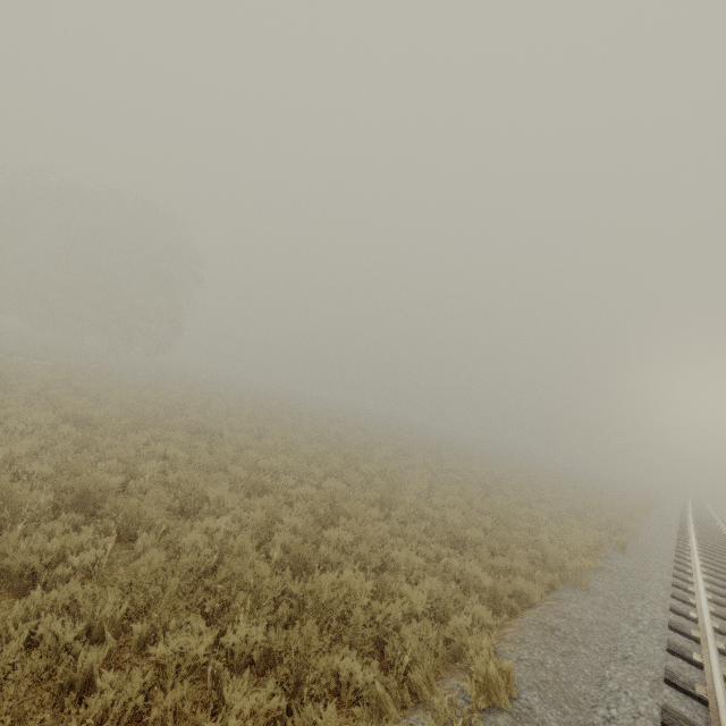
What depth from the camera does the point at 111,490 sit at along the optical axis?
255 inches

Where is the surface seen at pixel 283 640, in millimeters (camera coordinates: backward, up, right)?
(-3736, -2855, -823)

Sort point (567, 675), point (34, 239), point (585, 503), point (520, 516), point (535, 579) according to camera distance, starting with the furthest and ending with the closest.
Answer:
point (34, 239), point (585, 503), point (520, 516), point (535, 579), point (567, 675)

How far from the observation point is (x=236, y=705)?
284cm

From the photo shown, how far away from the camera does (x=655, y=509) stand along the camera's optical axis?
985 inches

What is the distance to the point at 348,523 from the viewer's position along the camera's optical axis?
795cm

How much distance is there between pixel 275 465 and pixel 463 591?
5.90 metres

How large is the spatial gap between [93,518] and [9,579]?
204 cm

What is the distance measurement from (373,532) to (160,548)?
13.0 feet

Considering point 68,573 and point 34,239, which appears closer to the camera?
point 68,573

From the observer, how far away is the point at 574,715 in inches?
148

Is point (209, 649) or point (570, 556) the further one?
point (570, 556)

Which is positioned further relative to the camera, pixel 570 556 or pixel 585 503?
pixel 585 503

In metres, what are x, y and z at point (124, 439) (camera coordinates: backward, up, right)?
(-9.49, -2.00, -6.24)

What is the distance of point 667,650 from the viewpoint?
5262mm

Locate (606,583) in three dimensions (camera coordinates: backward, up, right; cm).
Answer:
(-798, -485, 535)

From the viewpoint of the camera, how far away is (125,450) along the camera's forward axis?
26.8 feet

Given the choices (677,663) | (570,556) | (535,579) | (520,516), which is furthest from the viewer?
(520,516)
